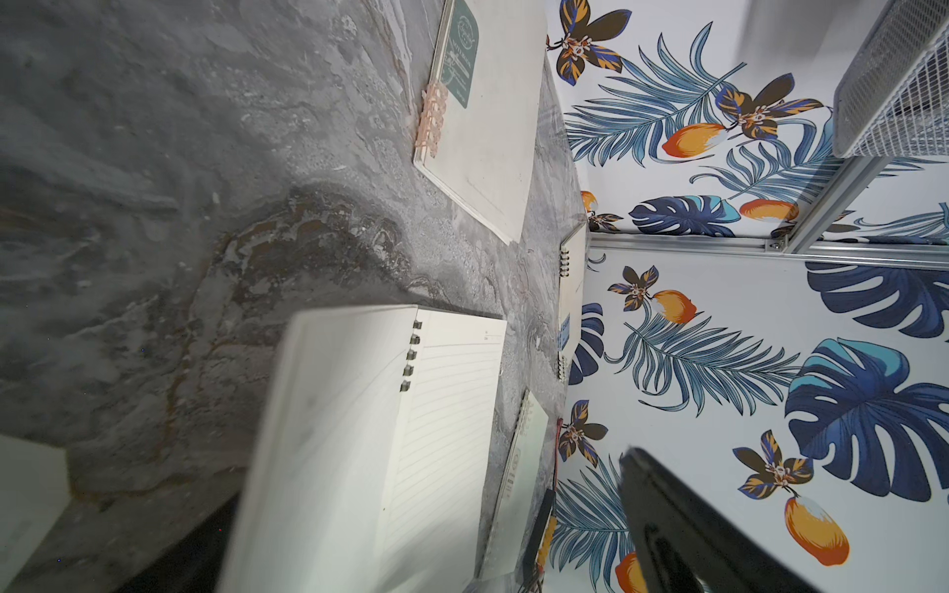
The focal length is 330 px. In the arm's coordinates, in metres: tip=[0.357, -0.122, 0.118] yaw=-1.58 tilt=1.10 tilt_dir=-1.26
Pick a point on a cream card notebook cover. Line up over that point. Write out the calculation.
Cream card notebook cover: at (489, 50)
Where the gripper would land: (255, 382)
Error right in the picture ~ 0.218 m
Error up in the picture ~ 0.198 m
Picture right, in the arm's axes = (cos(yaw), sin(yaw)) = (cos(-1.58), sin(-1.58)) = (-0.009, -1.000)
Picture up, in the arm's axes = (-sin(yaw), cos(yaw)) = (1.000, -0.009)
Move = error right * picture right + error up * picture up = 0.218 * (-0.009, -1.000) + 0.198 * (1.000, -0.009) = (0.196, -0.220) m
Target = tip + move = (0.357, -0.122) + (0.196, -0.220) = (0.553, -0.342) m
Distance to move = sqrt(0.196**2 + (-0.220)**2) = 0.295 m
Already lined up (within 0.02 m)? 0.295 >= 0.02, so no
